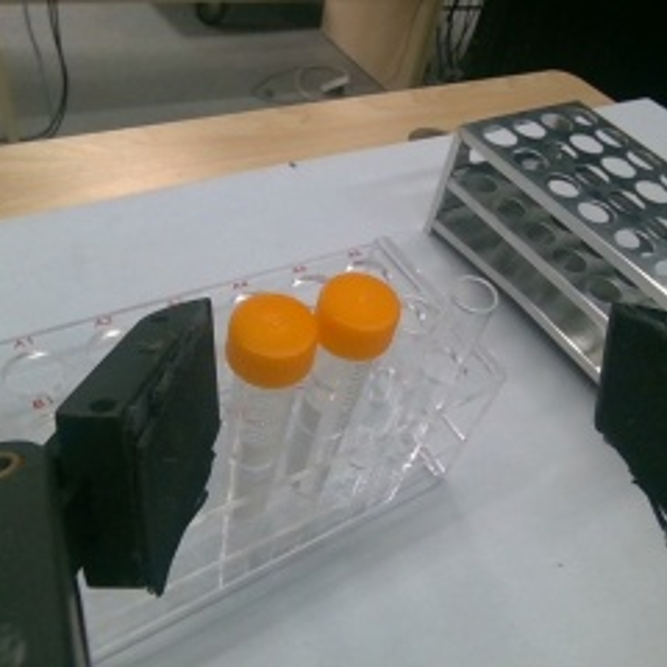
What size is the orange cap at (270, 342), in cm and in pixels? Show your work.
Real span ≈ 2.1 cm
Edge pixels: (264, 388), (277, 297)
Span in pixels = √((277 − 264)² + (388 − 297)²) = 92 px
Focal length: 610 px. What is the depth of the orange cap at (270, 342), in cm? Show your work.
Depth = focal length × real span / span in pixels = 610 × 2.1 / 92 = 13.9 cm
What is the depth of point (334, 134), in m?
0.476
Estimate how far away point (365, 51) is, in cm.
207.8
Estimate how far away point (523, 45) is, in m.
1.342
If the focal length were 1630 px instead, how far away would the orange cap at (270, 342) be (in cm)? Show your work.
Depth = focal length × real span / span in pixels = 1630 × 2.1 / 92 = 37.2 cm
